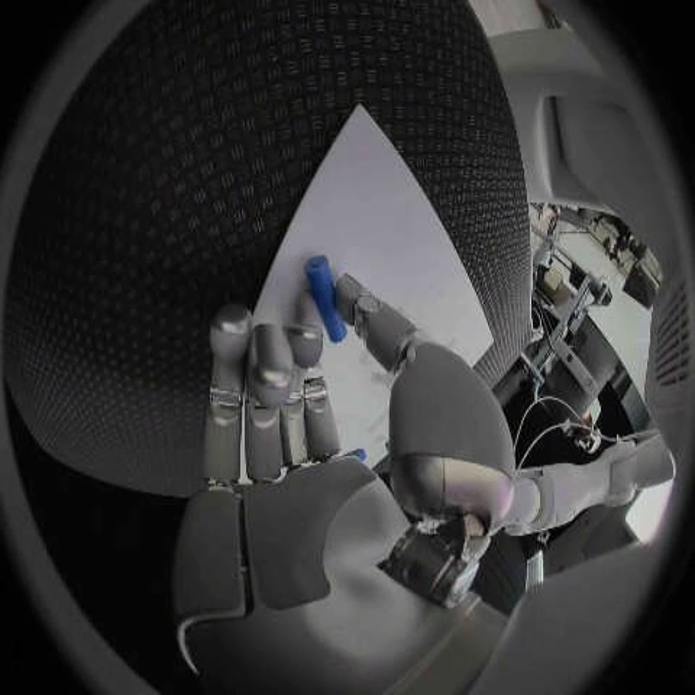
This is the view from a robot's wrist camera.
In camera coordinates, the blue peg seen at (x=326, y=297) has a depth of 11.8 cm.
In this image, the depth of the point at (x=219, y=157) is roughly 6.7 cm.
The z-distance from the camera to the point at (x=300, y=174) is 8.7 cm.
